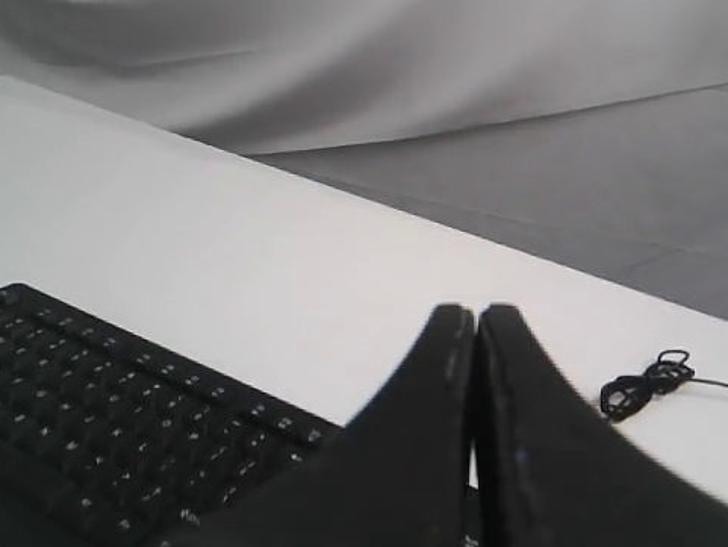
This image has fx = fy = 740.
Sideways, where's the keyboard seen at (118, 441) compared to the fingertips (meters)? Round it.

left 0.18 m

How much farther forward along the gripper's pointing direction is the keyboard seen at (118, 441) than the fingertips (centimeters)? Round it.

approximately 22 cm

